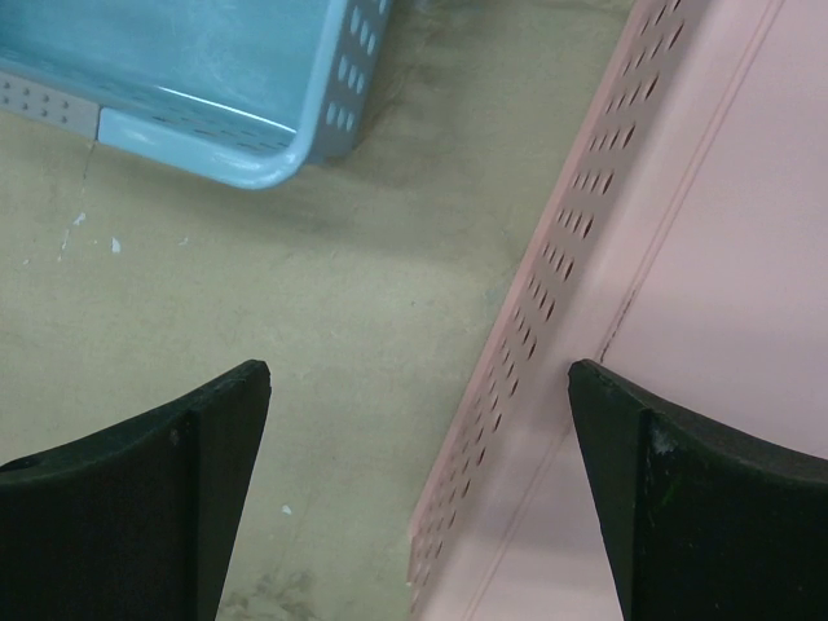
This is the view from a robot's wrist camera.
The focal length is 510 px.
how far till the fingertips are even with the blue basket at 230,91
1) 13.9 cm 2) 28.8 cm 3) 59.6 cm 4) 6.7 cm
1
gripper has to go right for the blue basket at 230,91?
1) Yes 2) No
2
